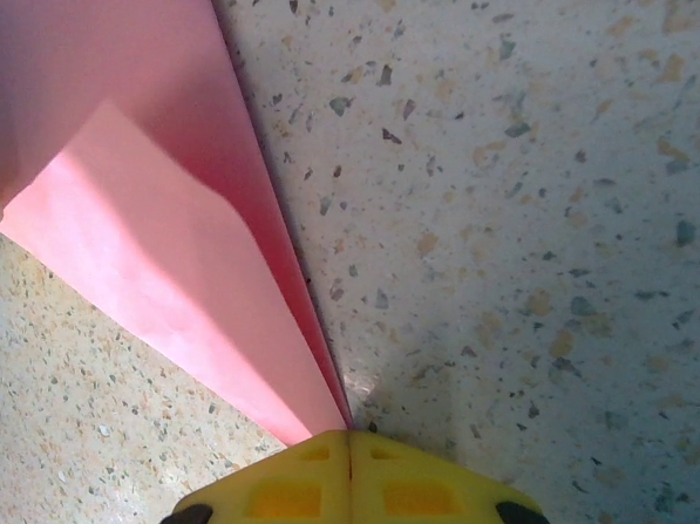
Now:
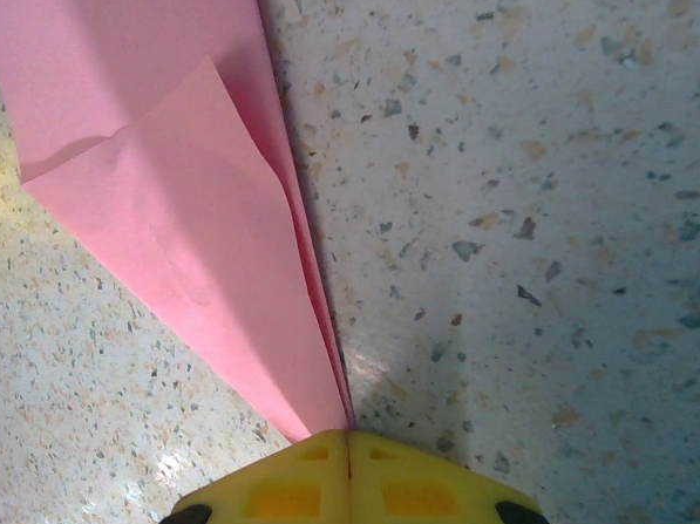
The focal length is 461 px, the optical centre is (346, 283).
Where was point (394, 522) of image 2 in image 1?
on the gripper
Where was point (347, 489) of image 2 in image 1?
on the gripper
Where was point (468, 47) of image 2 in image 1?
out of view
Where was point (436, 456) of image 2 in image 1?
on the gripper
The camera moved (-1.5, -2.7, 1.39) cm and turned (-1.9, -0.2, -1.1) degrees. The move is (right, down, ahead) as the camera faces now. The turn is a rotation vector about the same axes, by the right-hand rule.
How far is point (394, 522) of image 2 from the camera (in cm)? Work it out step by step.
In image 1: it moves with the camera, so can't triangulate
Estimated depth: about 5.9 cm
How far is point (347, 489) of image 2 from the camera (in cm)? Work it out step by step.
In image 1: it moves with the camera, so can't triangulate
Estimated depth: about 6.7 cm
